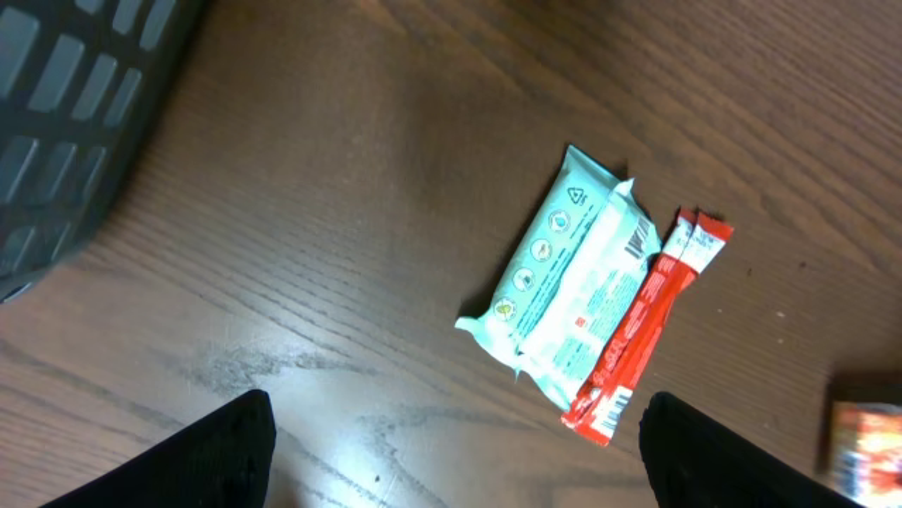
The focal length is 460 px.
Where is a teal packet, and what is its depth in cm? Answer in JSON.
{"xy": [578, 267], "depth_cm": 25.3}
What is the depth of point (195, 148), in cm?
24.6
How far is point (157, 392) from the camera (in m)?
0.256
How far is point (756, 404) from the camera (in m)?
0.304
